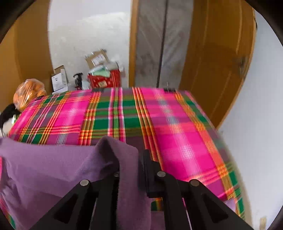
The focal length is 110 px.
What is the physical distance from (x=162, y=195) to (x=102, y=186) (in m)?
0.043

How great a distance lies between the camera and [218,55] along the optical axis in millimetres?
650

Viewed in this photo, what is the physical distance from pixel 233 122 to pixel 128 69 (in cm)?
129.9

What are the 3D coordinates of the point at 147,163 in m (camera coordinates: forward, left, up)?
(0.095, -0.007, -0.036)

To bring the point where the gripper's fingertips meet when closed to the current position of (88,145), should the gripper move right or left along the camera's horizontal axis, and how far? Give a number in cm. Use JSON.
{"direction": "left", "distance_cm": 10.9}

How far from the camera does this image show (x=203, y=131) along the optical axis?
25.1cm

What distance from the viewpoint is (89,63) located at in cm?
85.2

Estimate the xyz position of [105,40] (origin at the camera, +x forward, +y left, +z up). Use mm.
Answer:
(825, 363, 867)

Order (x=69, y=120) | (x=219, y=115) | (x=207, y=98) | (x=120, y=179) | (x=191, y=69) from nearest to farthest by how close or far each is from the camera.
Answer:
(x=120, y=179) → (x=69, y=120) → (x=219, y=115) → (x=207, y=98) → (x=191, y=69)

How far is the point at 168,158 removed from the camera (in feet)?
0.650

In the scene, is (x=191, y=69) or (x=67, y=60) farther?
(x=191, y=69)

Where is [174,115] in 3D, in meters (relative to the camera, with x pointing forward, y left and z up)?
(0.288, -0.093, 0.024)

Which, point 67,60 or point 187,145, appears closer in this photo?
point 187,145

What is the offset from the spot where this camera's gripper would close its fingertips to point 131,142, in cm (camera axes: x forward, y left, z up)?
(9.1, 1.8, -0.1)

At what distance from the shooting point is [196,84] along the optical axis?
1.120 meters

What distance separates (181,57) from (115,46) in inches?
38.44

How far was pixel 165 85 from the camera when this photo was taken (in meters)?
1.629

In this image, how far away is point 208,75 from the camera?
880 millimetres

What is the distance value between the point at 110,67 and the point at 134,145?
0.893m

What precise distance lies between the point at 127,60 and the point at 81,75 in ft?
1.825

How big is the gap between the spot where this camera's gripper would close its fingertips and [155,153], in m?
0.084

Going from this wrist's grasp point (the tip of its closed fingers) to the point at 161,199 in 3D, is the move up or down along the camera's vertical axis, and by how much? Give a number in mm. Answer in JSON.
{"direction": "down", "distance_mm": 84}

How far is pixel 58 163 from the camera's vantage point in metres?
0.160

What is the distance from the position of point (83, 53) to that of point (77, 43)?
0.510ft

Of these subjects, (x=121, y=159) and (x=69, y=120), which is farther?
(x=69, y=120)

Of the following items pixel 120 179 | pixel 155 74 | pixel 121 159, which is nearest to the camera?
pixel 120 179

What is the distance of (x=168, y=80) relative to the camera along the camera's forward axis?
5.145 feet
